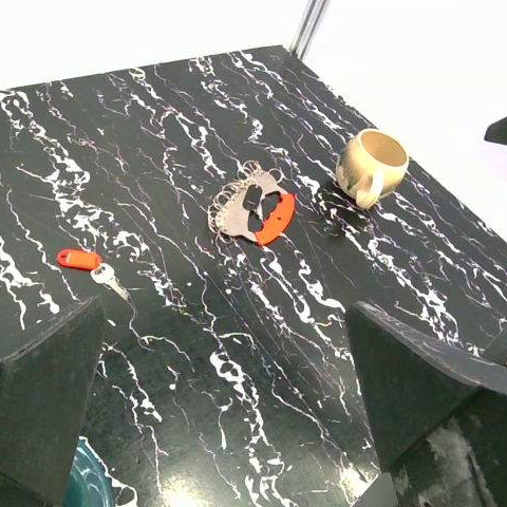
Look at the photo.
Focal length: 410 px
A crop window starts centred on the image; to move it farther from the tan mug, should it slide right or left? Left
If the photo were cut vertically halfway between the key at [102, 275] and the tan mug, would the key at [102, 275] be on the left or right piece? Left
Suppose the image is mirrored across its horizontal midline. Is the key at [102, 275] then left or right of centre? Left
